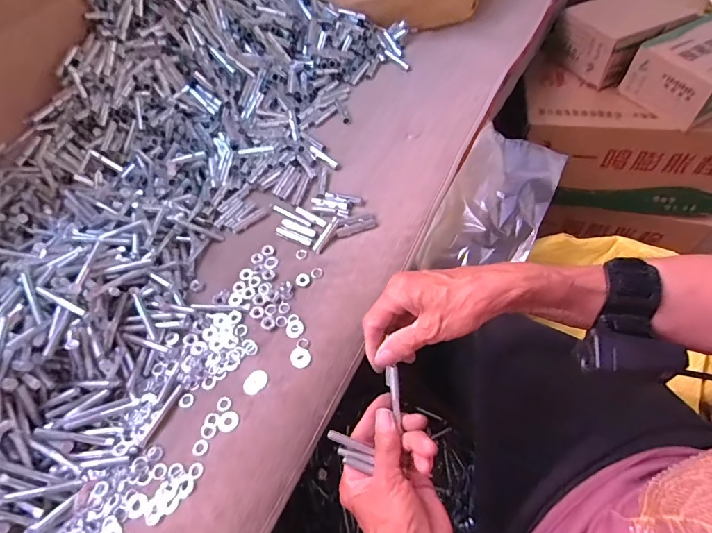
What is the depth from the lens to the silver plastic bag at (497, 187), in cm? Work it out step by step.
Edge pixels: (492, 123), (420, 270)
Physical span across the view ≈ 20.9 cm
Span in the image = sqrt((492 - 420)^2 + (270 - 123)^2) = 164 px
Focal length ≈ 410 px
Depth = focal length * physical span / span in the image = 410 * 20.9 / 164 = 52.2 cm
